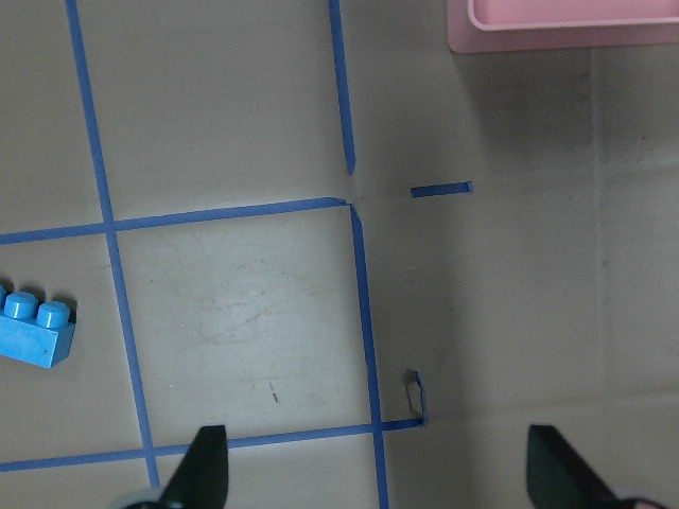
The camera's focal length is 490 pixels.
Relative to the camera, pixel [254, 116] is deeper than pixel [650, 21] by 9.6 cm.
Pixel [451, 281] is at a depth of 49.7 cm.
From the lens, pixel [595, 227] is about 49.1 cm away.
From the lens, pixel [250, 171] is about 47.7 cm away.
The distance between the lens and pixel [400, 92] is 46.9 cm.
